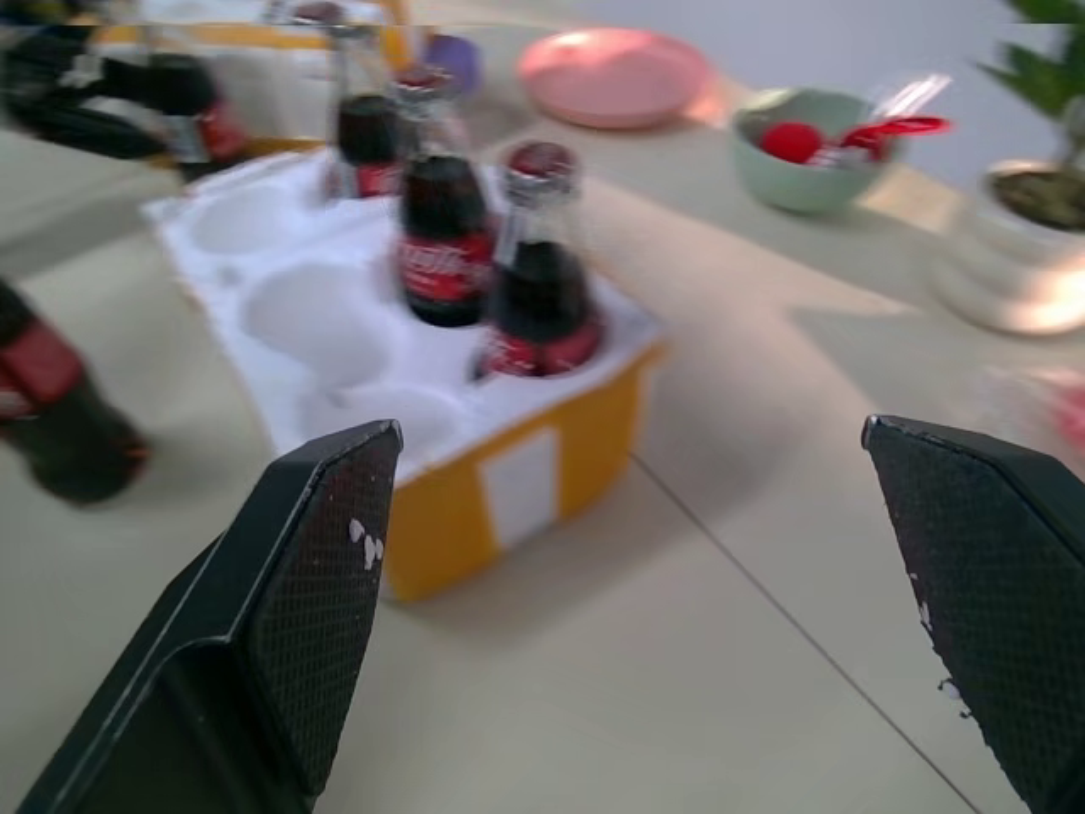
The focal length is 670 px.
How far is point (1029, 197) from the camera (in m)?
0.423
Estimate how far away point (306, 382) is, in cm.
29.1
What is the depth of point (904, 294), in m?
0.474
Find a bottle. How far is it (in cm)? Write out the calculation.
Pixel: (446, 229)
Opposite edges: (442, 70), (444, 326)
Size in pixels = √((444 − 442)² + (326 − 70)²) = 256 px
Real size ≈ 12.1 cm
Depth = focal length × real size ÷ size in pixels = 670 × 12.1 ÷ 256 = 31.7 cm
